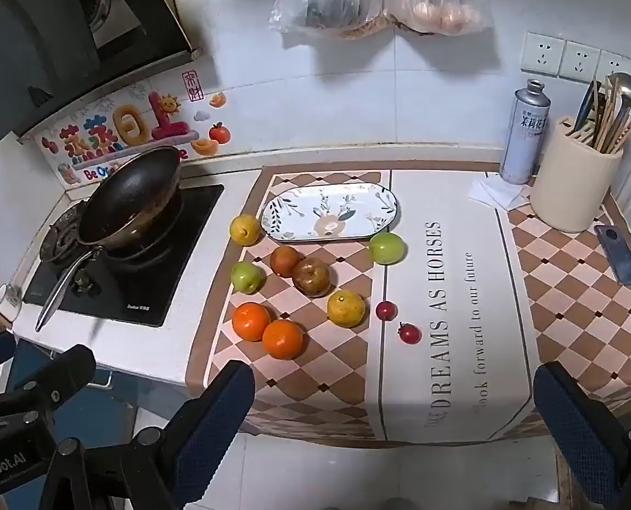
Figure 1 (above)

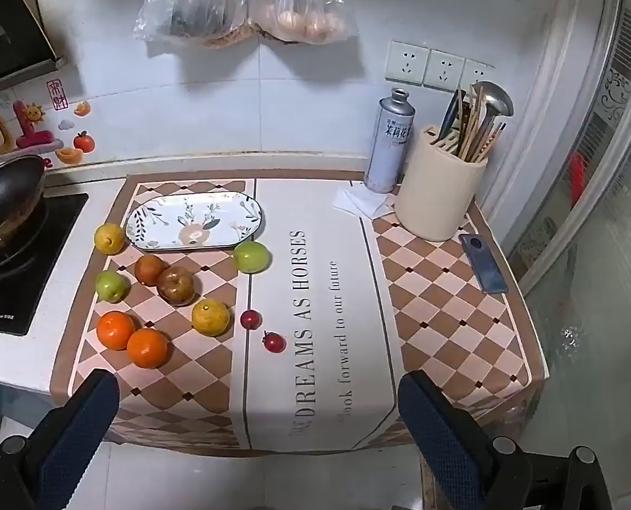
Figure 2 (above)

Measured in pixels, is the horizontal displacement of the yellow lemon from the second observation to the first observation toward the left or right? right
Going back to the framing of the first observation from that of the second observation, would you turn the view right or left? left
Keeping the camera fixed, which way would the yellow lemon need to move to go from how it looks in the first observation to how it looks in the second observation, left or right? left
